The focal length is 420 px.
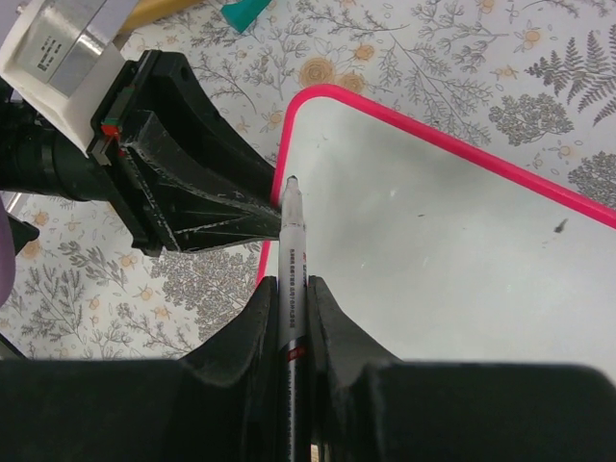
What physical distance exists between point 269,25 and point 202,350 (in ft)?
1.565

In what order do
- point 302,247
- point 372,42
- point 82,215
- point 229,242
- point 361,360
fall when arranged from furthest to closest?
point 82,215, point 372,42, point 229,242, point 302,247, point 361,360

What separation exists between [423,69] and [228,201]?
11.98 inches

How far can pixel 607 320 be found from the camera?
7.46 inches

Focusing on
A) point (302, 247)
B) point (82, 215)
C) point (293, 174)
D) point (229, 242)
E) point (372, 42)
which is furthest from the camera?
point (82, 215)

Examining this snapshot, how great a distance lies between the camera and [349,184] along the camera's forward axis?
230mm

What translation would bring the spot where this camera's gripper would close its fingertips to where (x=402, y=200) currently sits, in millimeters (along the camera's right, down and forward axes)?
(55, -36, 70)

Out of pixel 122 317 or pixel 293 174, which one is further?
pixel 122 317

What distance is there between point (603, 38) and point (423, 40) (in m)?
0.167

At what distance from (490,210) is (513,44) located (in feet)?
1.025

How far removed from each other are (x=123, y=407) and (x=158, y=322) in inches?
18.08

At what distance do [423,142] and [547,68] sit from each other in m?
0.304

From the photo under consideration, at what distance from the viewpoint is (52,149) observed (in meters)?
0.223

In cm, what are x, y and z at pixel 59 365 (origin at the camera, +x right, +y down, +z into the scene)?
(-2.1, 1.1, 3.4)

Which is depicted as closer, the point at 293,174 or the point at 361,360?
the point at 361,360

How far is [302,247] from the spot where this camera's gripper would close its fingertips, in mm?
14

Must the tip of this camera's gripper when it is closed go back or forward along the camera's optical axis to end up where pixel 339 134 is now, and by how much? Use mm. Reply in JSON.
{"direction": "forward", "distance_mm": 68}

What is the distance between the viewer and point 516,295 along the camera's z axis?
207mm

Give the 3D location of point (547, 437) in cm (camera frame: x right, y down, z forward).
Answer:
(1.8, 1.5, 3.1)

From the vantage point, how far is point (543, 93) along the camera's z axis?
0.411 m

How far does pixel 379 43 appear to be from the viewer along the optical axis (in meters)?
0.452

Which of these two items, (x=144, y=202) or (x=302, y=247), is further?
(x=144, y=202)

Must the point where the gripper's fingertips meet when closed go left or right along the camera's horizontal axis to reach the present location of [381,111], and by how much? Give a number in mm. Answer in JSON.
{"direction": "right", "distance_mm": 40}

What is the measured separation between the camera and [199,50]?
0.495m

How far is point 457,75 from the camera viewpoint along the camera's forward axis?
43.0 centimetres

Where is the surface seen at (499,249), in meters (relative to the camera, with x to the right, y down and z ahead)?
(0.091, 0.009, 0.201)

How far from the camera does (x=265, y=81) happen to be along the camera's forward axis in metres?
0.472
